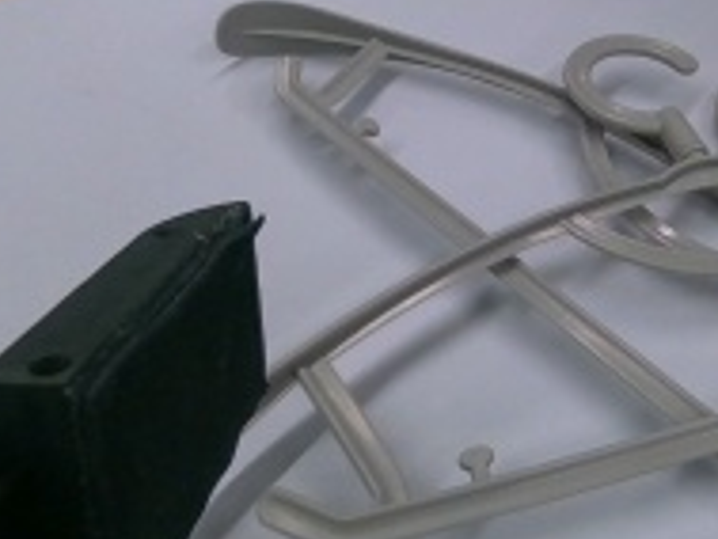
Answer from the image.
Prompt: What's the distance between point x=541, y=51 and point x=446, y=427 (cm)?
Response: ~19.8 centimeters

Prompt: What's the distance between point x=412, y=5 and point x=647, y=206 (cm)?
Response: ~16.7 centimeters

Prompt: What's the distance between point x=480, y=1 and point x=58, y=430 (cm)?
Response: ~37.5 centimeters

